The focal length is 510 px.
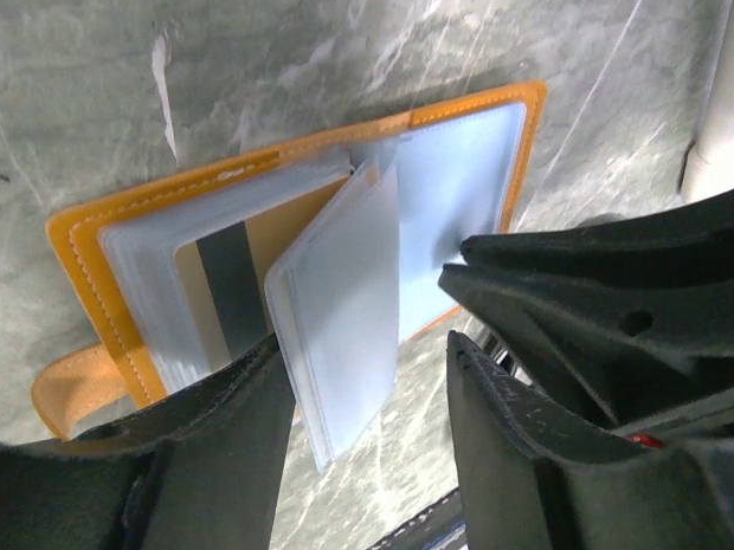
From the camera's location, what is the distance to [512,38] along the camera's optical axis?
0.171 m

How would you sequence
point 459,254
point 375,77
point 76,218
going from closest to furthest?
point 76,218
point 375,77
point 459,254

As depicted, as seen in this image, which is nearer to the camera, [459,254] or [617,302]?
[617,302]

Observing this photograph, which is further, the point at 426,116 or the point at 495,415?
the point at 426,116

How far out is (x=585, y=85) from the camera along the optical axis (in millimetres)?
209

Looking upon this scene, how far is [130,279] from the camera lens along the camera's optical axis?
0.415ft

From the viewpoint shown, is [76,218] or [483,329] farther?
[483,329]

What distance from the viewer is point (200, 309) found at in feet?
0.434

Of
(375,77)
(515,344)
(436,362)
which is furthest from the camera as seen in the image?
(436,362)

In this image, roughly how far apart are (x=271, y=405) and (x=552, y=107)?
164 millimetres

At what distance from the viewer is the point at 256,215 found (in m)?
0.129

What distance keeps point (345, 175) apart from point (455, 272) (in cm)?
6.4

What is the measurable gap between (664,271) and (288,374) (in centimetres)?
11.4

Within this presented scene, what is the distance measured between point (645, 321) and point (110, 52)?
14.2cm

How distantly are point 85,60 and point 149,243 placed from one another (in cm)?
3.9

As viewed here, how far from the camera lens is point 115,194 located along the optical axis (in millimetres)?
123

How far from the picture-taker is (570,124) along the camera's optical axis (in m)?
0.217

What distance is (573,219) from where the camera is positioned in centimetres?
26.4

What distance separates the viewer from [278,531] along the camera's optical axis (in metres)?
0.256

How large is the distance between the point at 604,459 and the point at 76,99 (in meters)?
0.118

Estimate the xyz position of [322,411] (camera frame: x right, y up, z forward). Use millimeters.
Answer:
(-14, -43, 161)

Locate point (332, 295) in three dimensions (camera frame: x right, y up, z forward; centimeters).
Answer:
(-0.9, -0.6, 14.3)

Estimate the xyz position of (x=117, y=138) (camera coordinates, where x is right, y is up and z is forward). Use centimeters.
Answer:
(-5.6, 3.1, 11.8)
